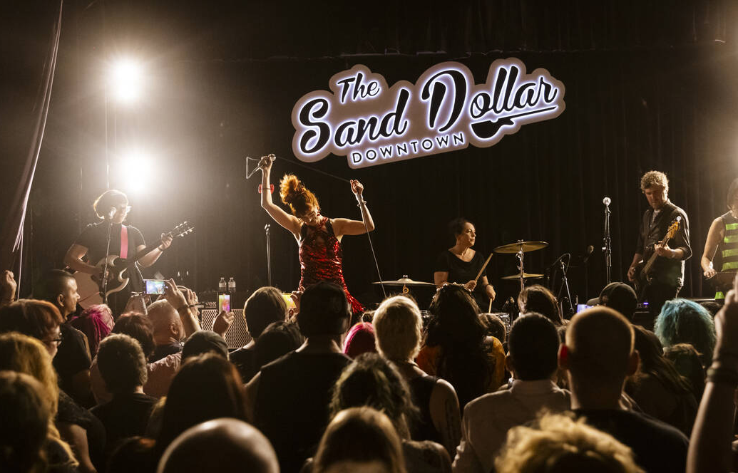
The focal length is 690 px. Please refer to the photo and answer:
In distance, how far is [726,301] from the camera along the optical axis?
1.44m

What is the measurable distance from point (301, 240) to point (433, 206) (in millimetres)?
5204

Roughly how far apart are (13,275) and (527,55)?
7.93m

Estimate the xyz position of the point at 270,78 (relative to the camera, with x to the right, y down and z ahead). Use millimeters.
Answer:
(-1579, -2536, 11190)

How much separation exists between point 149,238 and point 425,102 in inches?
195

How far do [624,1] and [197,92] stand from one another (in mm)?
6748

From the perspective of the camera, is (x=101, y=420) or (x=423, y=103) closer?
(x=101, y=420)

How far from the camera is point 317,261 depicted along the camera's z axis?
6.16 meters

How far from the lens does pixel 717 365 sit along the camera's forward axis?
4.60 feet

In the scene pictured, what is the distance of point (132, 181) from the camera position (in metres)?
10.8

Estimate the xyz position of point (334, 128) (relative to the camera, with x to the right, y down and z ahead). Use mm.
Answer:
(-556, -1723, 11079)

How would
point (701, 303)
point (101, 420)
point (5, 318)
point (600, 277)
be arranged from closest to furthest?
point (101, 420)
point (5, 318)
point (701, 303)
point (600, 277)

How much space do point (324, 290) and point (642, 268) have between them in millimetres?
5277

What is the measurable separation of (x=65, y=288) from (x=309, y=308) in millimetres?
2583

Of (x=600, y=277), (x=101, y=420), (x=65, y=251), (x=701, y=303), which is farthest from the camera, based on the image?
(x=600, y=277)

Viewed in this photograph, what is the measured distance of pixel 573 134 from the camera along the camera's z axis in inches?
435

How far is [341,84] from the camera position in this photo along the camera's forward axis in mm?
11005

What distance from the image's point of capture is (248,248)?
1151 centimetres

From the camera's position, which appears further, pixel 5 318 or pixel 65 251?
pixel 65 251

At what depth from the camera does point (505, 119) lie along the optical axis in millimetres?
11005

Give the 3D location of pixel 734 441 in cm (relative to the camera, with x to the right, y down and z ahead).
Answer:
(126, 71, 234)

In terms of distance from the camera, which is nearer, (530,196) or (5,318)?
(5,318)

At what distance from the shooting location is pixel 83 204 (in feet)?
29.0
